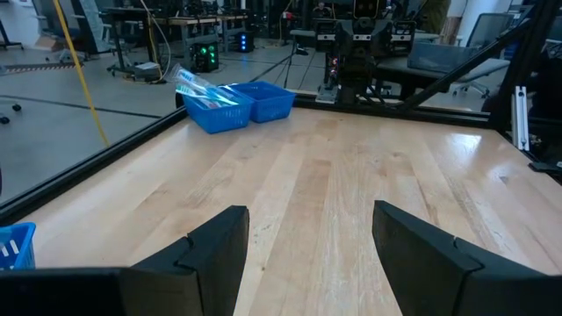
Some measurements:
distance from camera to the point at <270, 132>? around 0.598 m
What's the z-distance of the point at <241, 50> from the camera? around 4.283 m
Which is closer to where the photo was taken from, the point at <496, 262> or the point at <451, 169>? the point at <496, 262>
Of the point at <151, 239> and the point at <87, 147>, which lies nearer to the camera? the point at <151, 239>
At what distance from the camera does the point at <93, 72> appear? around 3.975 m
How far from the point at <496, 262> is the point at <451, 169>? around 0.495 m
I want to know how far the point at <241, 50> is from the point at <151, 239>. around 4.366 m
